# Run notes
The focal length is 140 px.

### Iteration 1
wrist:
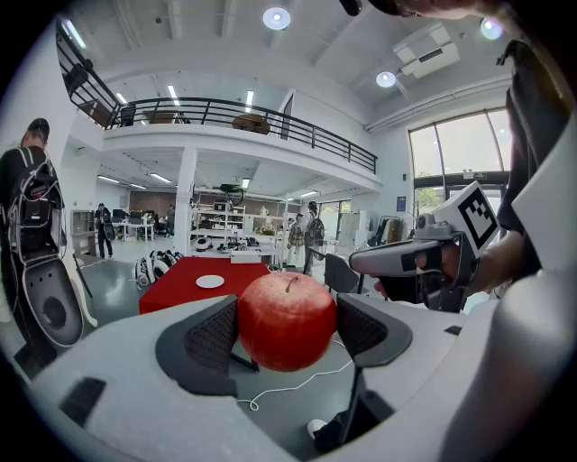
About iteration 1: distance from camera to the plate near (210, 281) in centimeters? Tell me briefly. About 70 centimeters.

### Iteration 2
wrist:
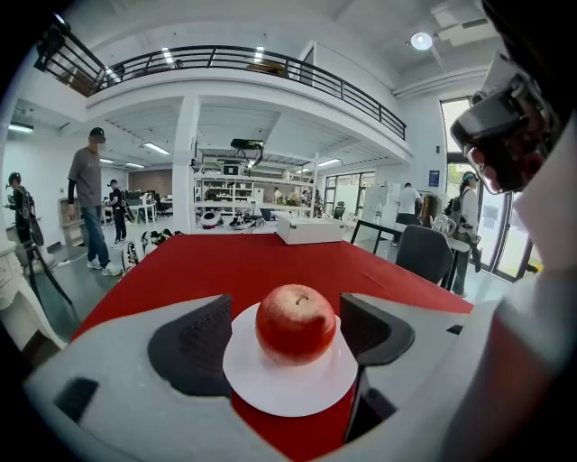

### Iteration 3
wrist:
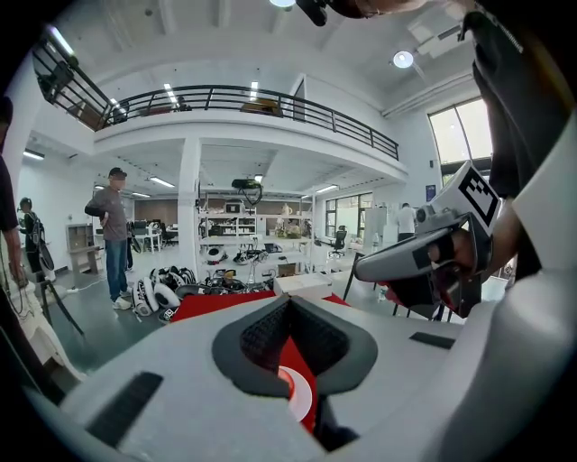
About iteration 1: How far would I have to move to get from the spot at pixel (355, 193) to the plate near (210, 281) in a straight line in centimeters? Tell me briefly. approx 550 centimeters
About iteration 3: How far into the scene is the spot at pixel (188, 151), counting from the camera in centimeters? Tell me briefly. 164 centimeters or so.
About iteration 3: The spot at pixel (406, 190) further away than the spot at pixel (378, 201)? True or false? False.
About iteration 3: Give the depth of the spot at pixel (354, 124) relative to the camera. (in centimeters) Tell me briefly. Depth: 279 centimeters.
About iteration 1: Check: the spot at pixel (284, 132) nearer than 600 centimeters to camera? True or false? True.
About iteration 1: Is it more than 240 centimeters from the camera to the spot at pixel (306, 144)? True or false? True.
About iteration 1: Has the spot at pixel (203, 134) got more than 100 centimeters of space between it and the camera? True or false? True.
